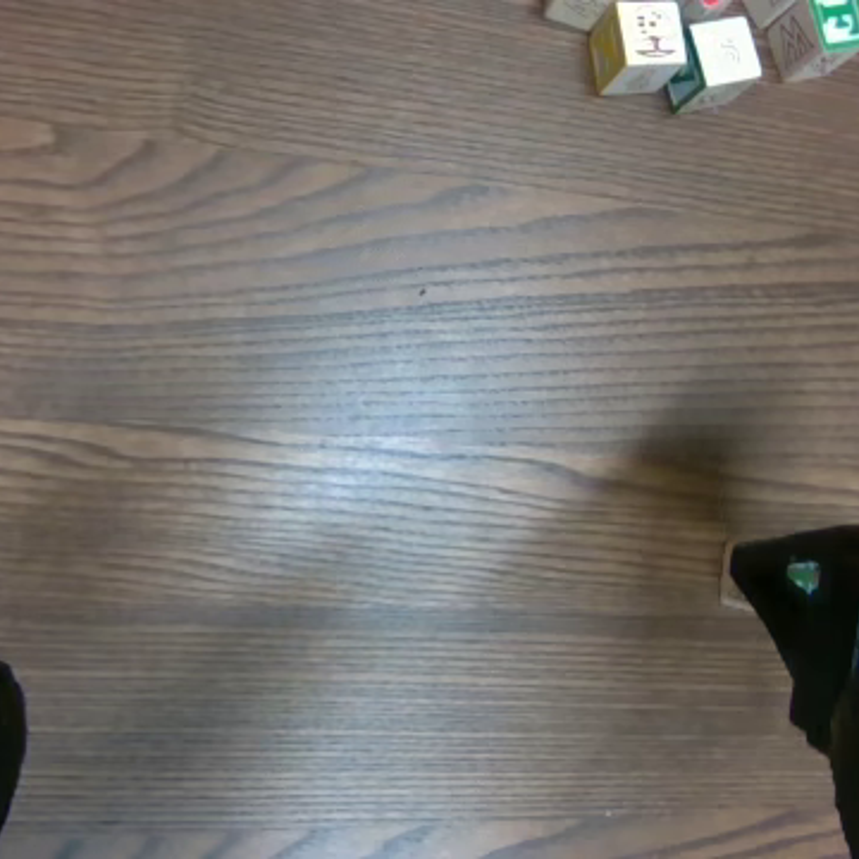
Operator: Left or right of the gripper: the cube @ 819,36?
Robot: Right.
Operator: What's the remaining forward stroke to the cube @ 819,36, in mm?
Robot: 338 millimeters.
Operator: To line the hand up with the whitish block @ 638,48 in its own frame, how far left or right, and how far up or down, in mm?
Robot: Right 99 millimeters and up 74 millimeters.
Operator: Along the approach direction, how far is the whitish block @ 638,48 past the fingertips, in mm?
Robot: 311 millimeters.
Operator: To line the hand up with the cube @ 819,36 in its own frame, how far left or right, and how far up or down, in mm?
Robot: Right 191 millimeters and up 80 millimeters.
